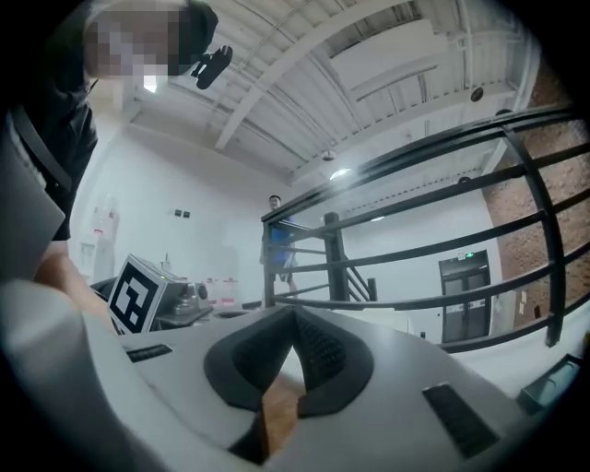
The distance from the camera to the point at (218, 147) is 2.24 m.
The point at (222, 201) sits 2.29 m from the camera.
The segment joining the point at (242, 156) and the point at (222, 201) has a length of 1.22 m.
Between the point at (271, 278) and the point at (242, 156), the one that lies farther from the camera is the point at (242, 156).
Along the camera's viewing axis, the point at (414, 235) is 4.13 m out.
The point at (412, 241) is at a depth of 4.15 m.
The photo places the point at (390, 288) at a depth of 4.37 m.
